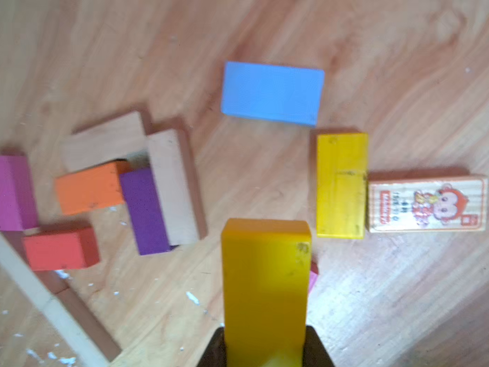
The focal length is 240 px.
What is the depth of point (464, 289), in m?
0.15
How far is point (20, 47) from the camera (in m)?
0.19
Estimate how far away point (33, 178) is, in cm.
21.2
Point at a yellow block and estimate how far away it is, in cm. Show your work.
Location: (264, 246)
Opposite edges: (224, 302), (306, 304)
Size in the image = sqrt((306 - 224)^2 + (304 - 302)^2) = 82 px
Physical size ≈ 2.7 cm
Depth = focal length * physical size / size in the image = 240 * 2.7 / 82 = 7.9 cm
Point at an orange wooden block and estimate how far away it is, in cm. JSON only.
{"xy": [89, 189], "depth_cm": 18.3}
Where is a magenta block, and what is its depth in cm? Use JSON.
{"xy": [7, 170], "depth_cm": 19.8}
